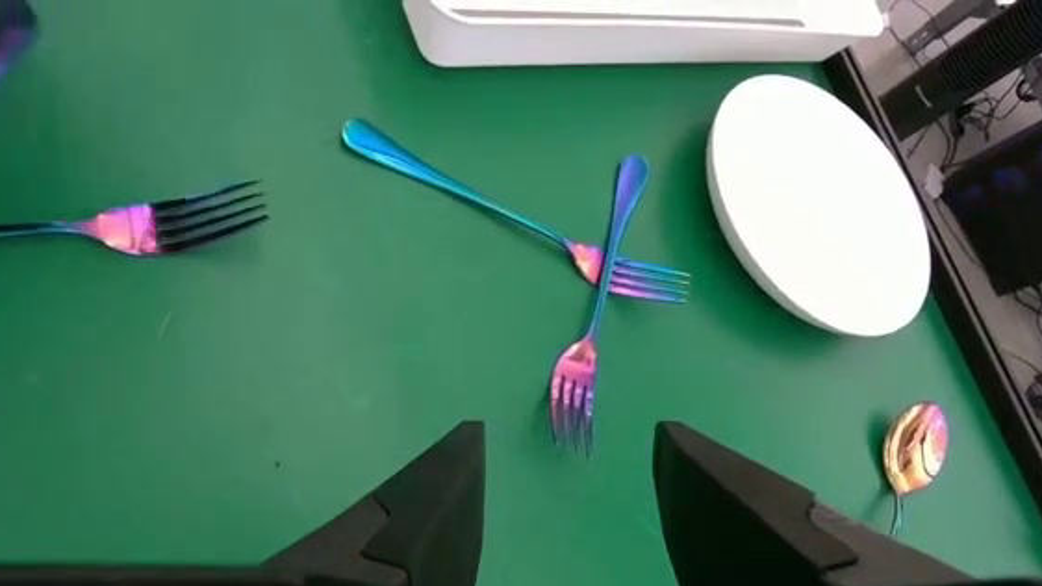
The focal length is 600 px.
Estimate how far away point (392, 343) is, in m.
0.278
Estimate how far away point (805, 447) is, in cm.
36.2
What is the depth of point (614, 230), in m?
0.349
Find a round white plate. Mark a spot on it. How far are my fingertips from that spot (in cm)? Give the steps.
Where the fingertips would meet: at (572, 438), depth ~ 10.9 cm
Round white plate: at (820, 204), depth ~ 43.1 cm
Forward = object depth - fingertip depth = 43.1 - 10.9 = 32.2 cm
Right of the fingertips ~ 21.0 cm
Down from the fingertips ~ -11.3 cm
Straight-line distance = sqrt(forward**2 + right**2 + down**2) = sqrt(32.2**2 + 21.0**2 + (-11.3)**2) = 40.1 cm
